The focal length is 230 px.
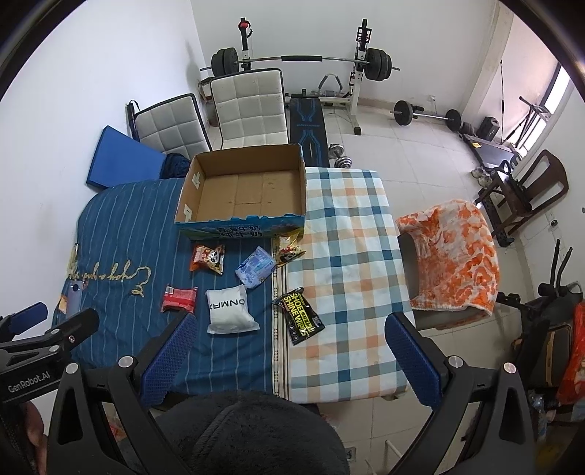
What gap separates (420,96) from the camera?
1.93 meters

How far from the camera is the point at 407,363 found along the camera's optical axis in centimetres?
8.6

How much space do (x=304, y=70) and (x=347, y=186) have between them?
188.2 centimetres

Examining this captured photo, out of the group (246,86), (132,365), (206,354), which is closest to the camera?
(132,365)

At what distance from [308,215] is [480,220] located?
21.21 inches

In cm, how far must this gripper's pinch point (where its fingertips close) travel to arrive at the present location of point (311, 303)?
41.6

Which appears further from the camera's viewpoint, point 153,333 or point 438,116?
point 438,116

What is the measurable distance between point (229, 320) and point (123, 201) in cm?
61.6

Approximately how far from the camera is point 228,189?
67.7 centimetres

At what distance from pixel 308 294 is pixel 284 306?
69 millimetres

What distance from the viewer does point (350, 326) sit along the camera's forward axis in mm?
505

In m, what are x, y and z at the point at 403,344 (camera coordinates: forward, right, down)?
(0.093, 0.056, 0.048)

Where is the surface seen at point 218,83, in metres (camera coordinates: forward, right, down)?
(0.927, -0.385, -0.874)

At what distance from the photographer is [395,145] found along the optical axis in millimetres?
1918

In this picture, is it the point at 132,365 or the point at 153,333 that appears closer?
the point at 132,365

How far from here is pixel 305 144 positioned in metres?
1.60

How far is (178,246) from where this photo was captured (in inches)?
23.80

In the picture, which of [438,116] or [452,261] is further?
[438,116]

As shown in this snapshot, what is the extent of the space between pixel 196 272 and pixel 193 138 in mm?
860

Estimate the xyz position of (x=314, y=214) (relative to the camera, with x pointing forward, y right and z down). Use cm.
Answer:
(62.7, 6.9, -9.0)

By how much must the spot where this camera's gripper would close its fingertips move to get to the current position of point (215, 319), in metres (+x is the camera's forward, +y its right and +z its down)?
(0.344, -0.169, 0.128)

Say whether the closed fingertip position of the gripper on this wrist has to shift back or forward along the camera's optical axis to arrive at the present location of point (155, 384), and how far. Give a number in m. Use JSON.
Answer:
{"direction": "back", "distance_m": 0.061}

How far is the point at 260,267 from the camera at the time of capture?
1.756 feet

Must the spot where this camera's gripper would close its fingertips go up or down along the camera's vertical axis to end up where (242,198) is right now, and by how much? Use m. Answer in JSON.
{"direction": "up", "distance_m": 0.182}

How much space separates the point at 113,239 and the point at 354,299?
787 millimetres

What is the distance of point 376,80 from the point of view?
147.5 cm

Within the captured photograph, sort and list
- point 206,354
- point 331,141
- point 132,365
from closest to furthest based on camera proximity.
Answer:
point 132,365 → point 206,354 → point 331,141
